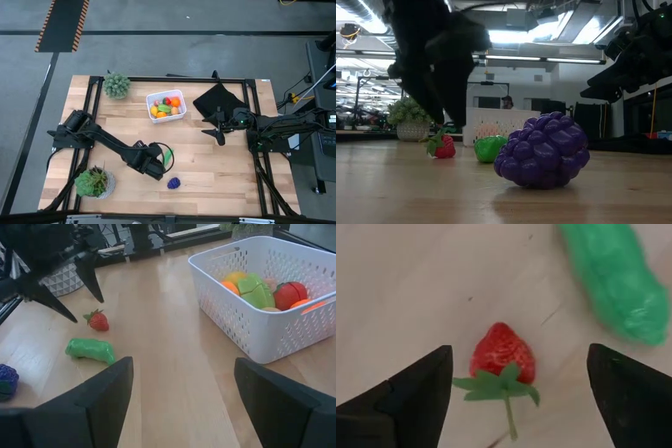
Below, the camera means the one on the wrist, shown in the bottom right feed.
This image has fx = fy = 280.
What is the lateral distance, with direction, from the gripper tips to the green pepper at pixel (611, 258)?
right: 1.7 inches

To have my jaws aim straight at the green pepper at pixel (611, 258), which way in my camera view: up or down?
up

